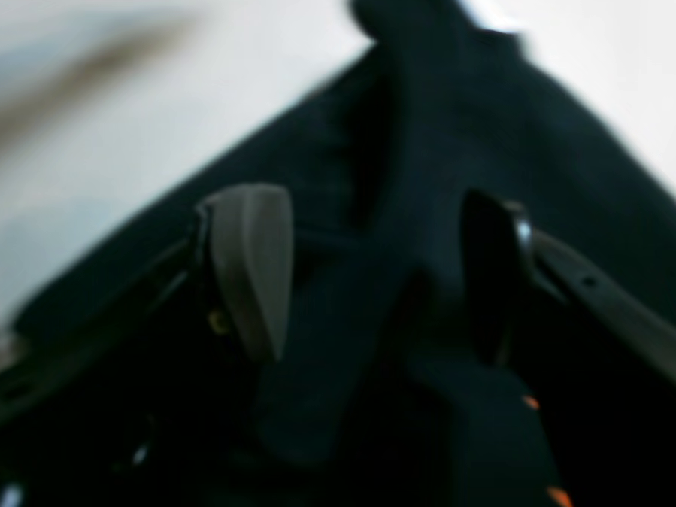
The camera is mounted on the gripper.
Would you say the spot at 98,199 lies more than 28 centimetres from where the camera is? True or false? False
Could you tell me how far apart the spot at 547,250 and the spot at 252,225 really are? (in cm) 6.0
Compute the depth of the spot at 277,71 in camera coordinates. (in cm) 20.9
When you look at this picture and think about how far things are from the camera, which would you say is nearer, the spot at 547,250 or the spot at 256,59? spot at 547,250
